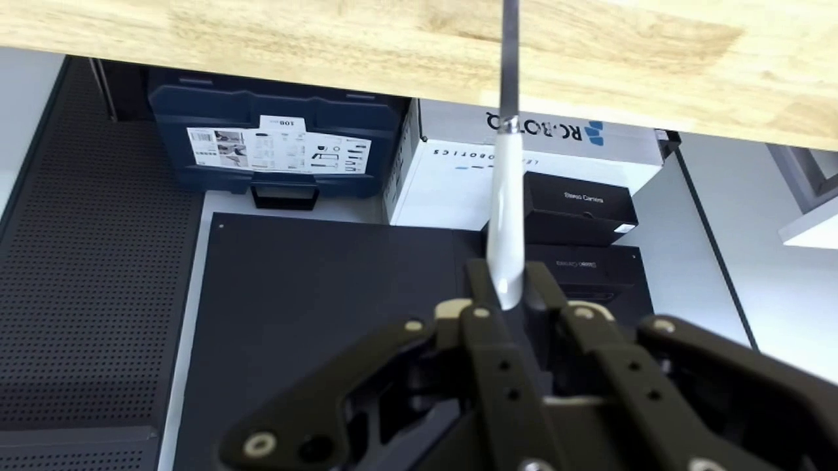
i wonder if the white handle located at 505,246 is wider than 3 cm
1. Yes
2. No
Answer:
2. No
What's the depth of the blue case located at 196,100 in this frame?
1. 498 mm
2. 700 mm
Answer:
2. 700 mm
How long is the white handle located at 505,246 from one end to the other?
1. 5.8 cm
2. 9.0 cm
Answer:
1. 5.8 cm
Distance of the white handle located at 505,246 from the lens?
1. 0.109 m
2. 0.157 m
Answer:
2. 0.157 m
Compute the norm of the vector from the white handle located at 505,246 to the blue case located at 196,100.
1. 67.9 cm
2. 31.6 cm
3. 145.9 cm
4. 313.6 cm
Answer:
1. 67.9 cm
